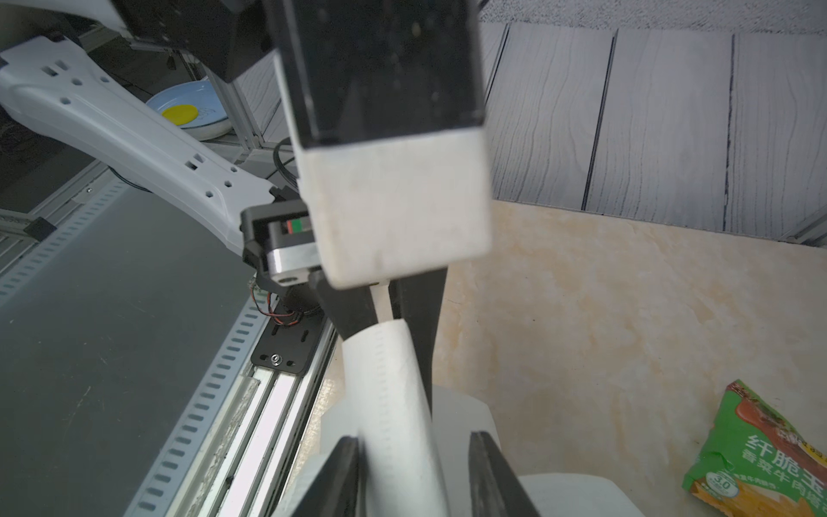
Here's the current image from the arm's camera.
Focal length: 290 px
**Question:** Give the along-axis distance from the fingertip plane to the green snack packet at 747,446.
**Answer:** 4.7 in

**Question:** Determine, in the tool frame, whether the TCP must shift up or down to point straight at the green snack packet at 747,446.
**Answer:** down

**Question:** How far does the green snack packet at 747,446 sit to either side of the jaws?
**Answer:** right 12.6 in

